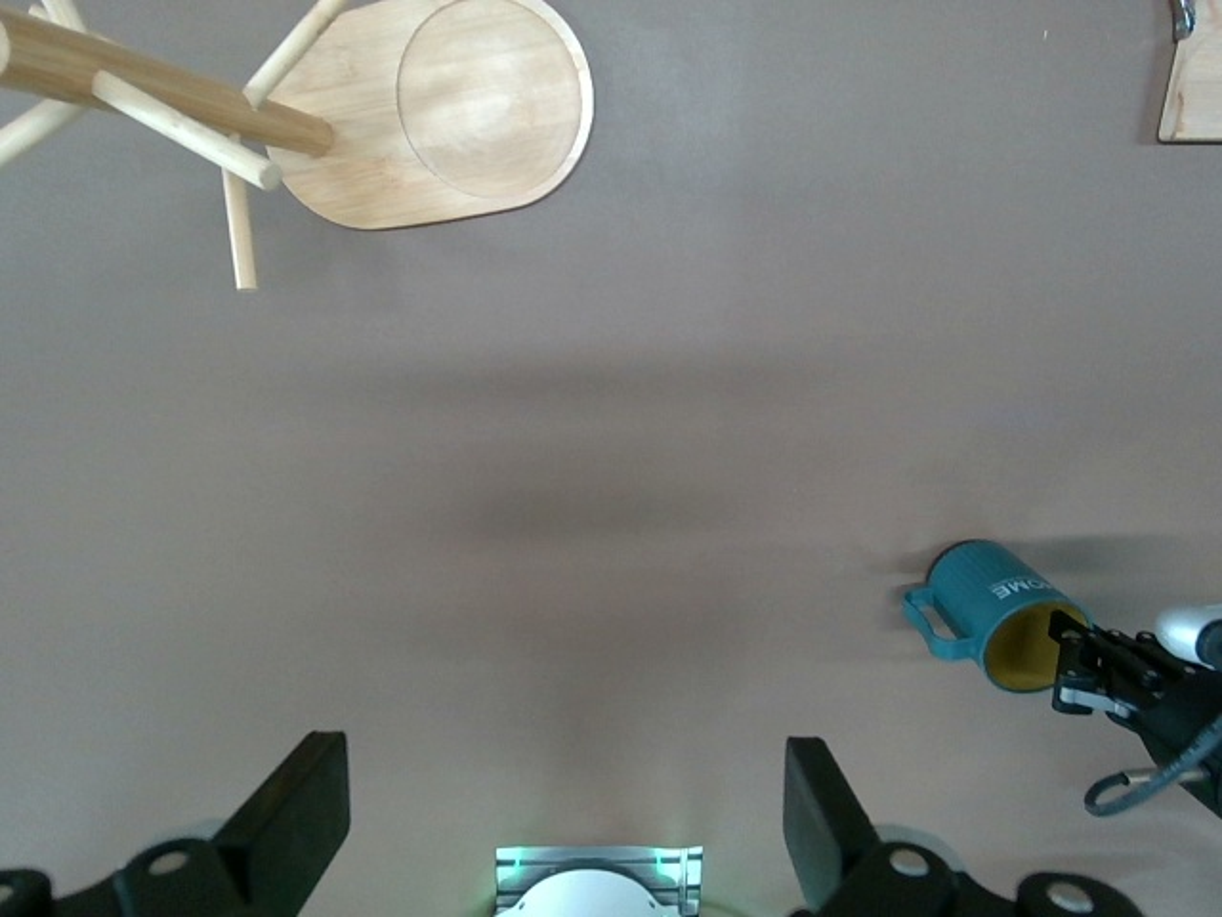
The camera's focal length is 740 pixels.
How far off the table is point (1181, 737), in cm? Its height is 21.7cm.
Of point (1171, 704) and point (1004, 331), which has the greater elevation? It's point (1171, 704).
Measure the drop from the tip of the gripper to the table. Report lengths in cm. The tips are 39.8cm up.
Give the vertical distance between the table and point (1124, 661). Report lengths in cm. It's 16.6cm up.
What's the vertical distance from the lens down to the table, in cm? The camera is at 53.3cm.
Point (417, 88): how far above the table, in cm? Its height is 1.9cm.
